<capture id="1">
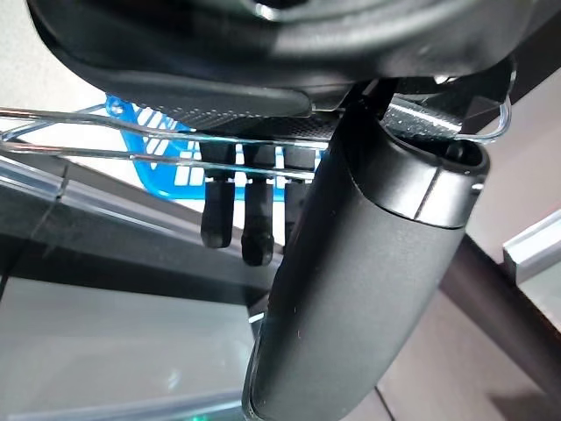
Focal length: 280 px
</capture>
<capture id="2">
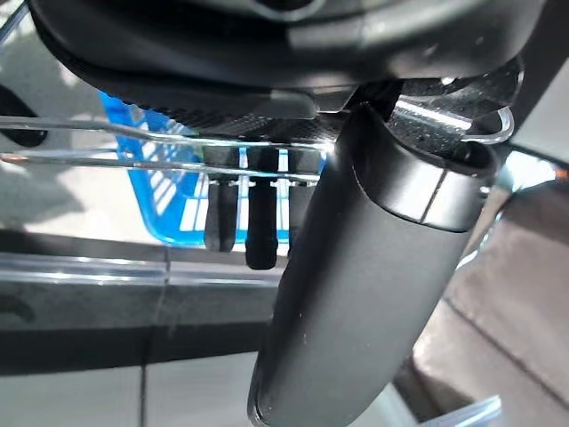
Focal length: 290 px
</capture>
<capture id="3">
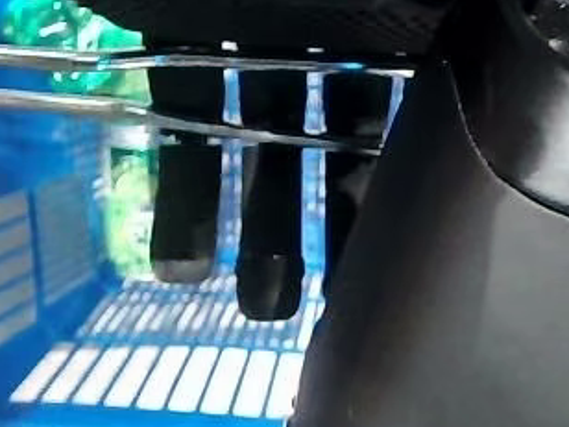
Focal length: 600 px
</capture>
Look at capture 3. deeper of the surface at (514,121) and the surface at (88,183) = The surface at (88,183).
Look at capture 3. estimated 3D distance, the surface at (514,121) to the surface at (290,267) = 12.1 cm.
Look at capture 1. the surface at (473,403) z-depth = 83.8 cm.
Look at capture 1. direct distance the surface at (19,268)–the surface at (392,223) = 90.9 cm.
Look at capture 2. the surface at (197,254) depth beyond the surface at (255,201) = 57.1 cm.
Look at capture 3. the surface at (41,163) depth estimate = 40.7 cm.
